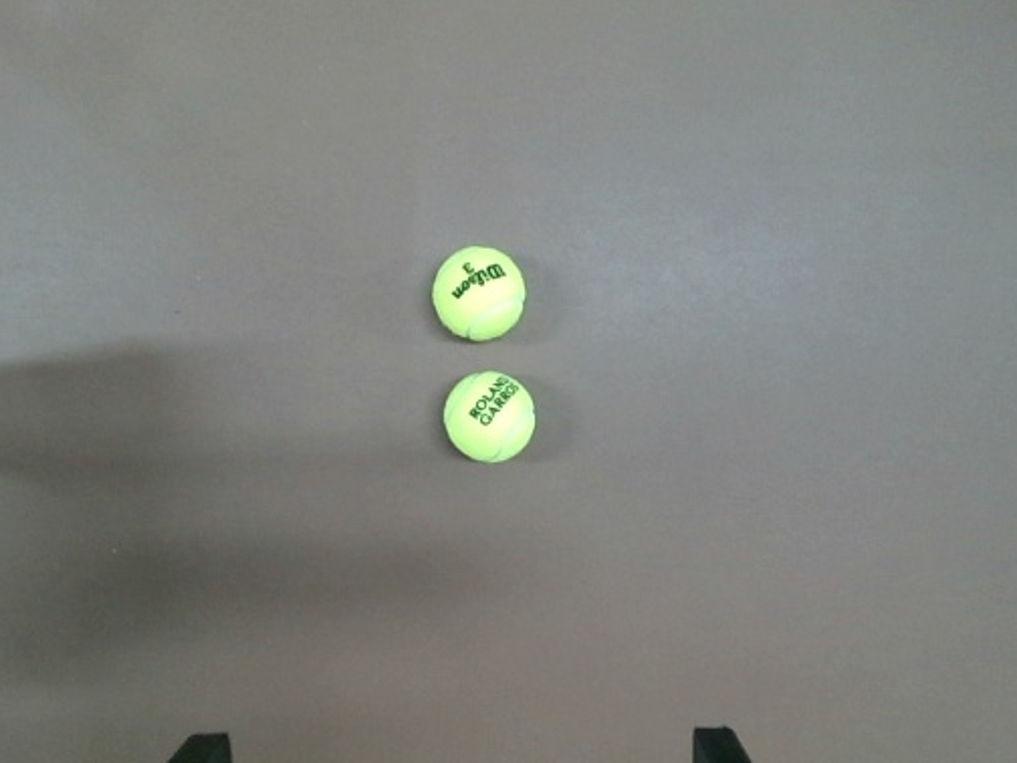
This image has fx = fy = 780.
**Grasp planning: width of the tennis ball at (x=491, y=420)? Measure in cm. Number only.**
6.5

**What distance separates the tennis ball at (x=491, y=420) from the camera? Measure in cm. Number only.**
56.9

